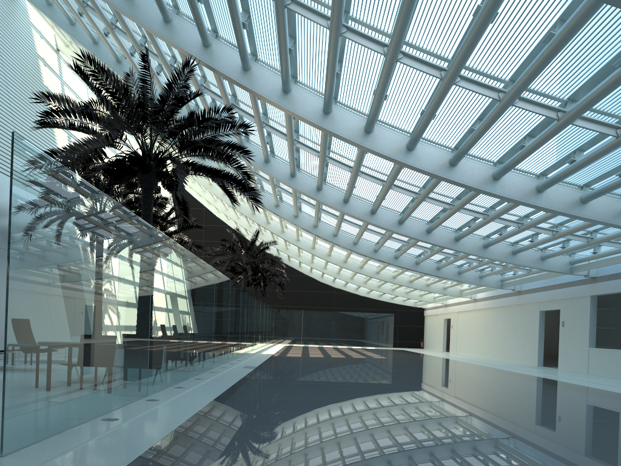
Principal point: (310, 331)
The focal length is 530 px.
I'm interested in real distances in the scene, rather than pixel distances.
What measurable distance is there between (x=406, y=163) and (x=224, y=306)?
7071 millimetres

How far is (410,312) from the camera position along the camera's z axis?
4210 centimetres

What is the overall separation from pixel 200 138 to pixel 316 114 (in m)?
2.64

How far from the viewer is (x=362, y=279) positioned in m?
35.4

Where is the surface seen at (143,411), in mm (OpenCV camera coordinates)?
(-2147, 1031, 6794)

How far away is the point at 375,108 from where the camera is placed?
9.90 meters

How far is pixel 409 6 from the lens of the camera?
266 inches

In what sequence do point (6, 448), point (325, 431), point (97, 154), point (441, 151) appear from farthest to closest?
point (441, 151), point (97, 154), point (325, 431), point (6, 448)

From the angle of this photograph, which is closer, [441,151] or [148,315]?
[148,315]

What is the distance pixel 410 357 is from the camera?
88.6 feet

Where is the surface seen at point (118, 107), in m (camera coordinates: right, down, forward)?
(-3.68, -4.30, 10.14)

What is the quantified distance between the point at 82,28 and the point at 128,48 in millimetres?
2836

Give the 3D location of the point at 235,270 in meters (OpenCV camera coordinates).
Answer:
(-4.38, -3.57, 30.91)

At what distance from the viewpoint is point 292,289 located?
1654 inches

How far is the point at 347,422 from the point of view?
6.80 m

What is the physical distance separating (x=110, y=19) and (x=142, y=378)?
11.3 metres

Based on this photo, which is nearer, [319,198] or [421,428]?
[421,428]

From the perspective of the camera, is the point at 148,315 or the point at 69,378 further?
the point at 148,315

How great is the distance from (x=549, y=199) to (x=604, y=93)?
4.21 metres

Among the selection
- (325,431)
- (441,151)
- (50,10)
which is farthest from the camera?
(50,10)

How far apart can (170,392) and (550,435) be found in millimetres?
5817

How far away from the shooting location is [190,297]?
11.1m

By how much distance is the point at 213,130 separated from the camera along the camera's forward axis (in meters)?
11.6
